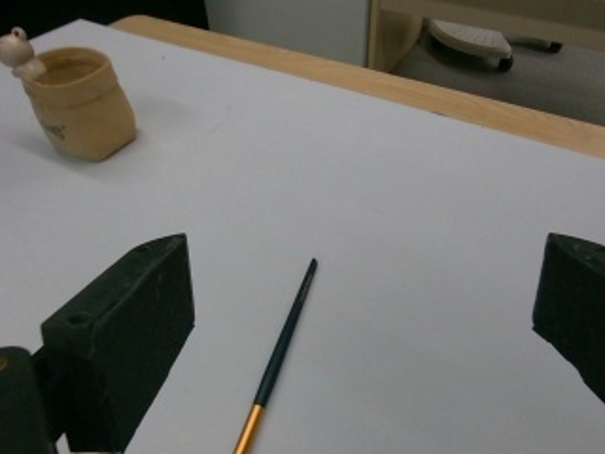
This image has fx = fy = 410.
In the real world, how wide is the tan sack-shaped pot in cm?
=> About 7 centimetres
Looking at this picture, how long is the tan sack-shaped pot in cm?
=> About 10 centimetres
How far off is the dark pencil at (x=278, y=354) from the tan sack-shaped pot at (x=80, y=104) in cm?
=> About 27 centimetres
